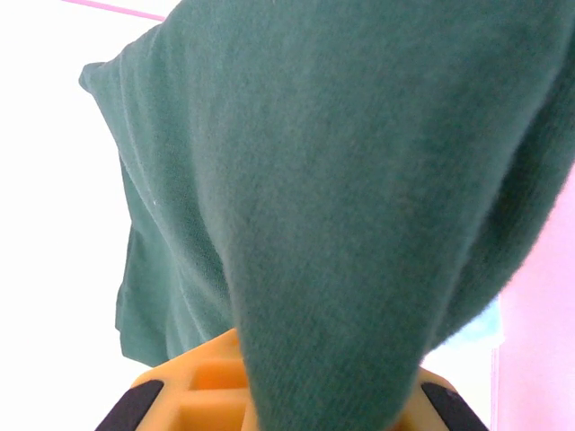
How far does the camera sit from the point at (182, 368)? 67 millimeters.
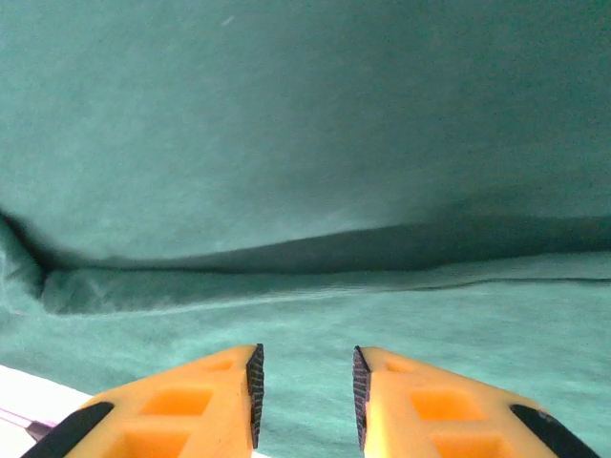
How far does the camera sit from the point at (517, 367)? 110 millimeters.
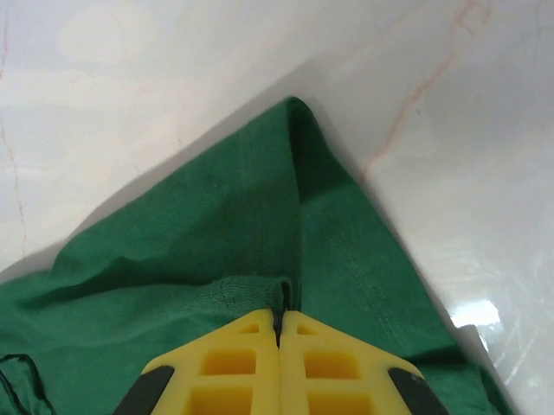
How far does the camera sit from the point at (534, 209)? 111 millimeters.
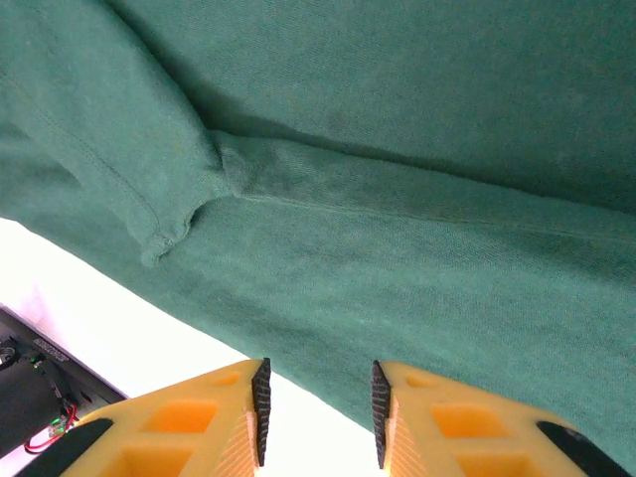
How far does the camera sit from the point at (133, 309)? 248 millimeters.
